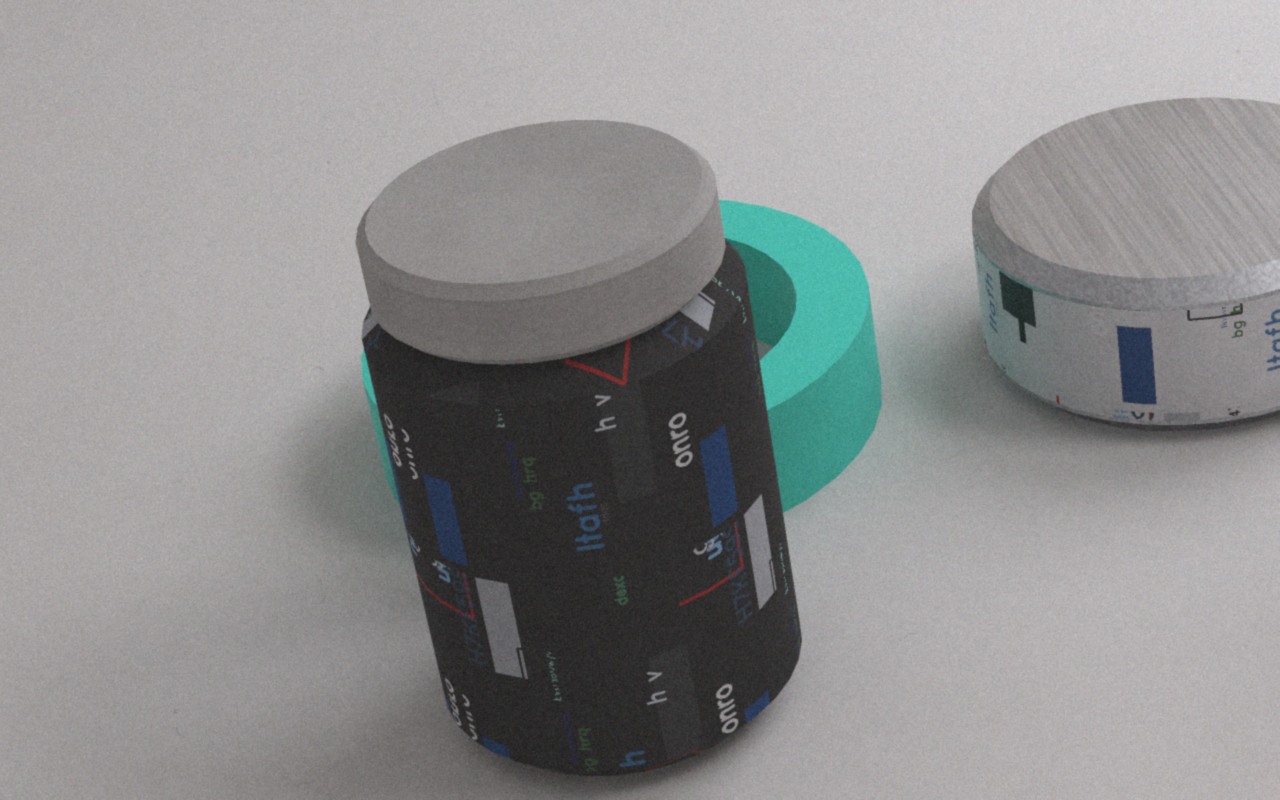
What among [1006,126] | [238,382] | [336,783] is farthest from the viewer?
[1006,126]

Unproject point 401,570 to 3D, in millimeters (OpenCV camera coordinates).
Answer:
(-47, 34, 594)

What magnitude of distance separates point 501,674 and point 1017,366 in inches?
5.73

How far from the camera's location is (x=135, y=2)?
87.0 centimetres

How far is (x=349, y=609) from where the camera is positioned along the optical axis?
1.918 feet

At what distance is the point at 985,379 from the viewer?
62.1 cm

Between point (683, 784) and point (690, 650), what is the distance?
0.03m

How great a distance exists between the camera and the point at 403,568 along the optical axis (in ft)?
1.95

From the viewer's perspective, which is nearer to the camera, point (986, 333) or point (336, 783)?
point (336, 783)

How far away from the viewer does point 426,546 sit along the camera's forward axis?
51.2 centimetres

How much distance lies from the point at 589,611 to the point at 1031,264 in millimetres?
138

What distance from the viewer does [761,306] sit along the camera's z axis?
642 millimetres

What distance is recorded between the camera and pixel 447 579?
51.1 centimetres

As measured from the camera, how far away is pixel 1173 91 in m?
0.72

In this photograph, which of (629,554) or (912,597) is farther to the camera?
(912,597)

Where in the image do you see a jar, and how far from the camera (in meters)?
(580, 444), 0.485 meters

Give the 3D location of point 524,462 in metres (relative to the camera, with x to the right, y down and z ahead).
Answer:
(-0.019, 0.010, 0.487)

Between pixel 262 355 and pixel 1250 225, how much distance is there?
22.5 cm
